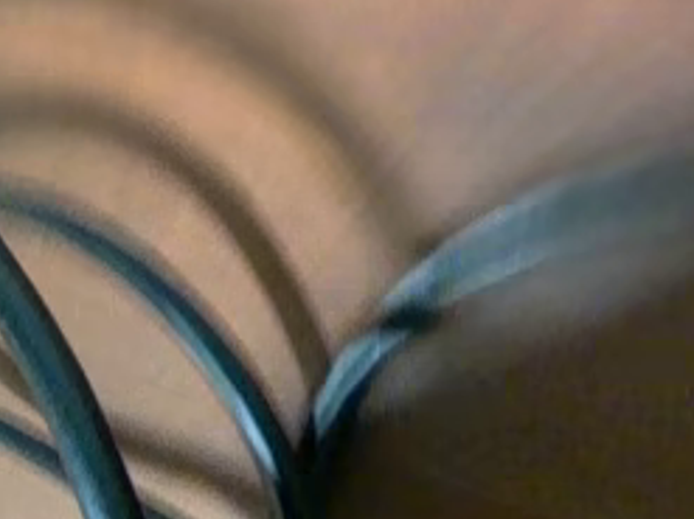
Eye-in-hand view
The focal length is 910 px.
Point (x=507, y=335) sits 8.9cm from the camera.
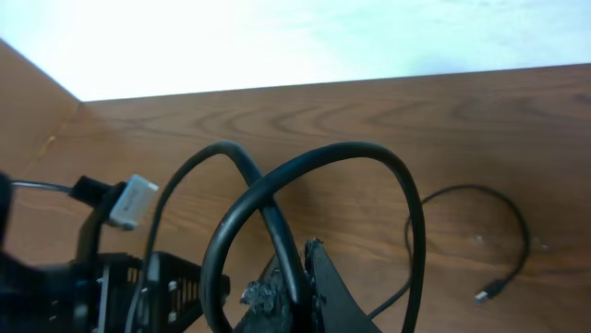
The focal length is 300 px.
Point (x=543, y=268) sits 34.9cm from the camera.
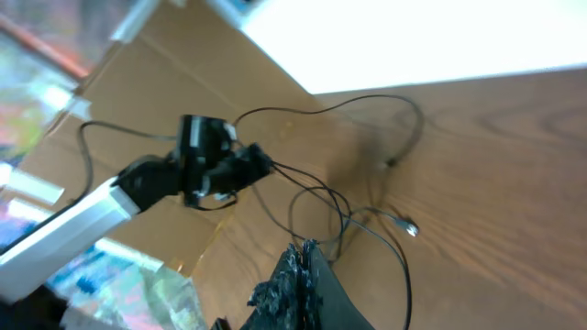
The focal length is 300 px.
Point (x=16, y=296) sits 34.8cm from the camera.
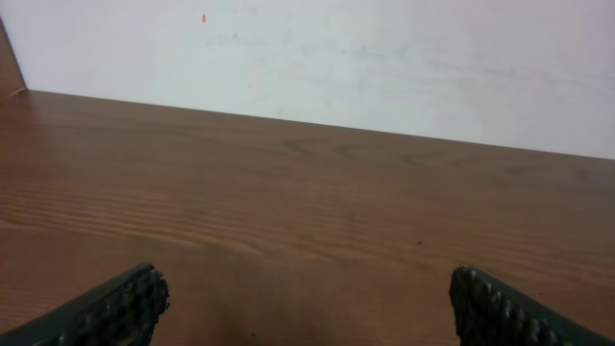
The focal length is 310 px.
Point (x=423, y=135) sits 62.5cm from the camera.
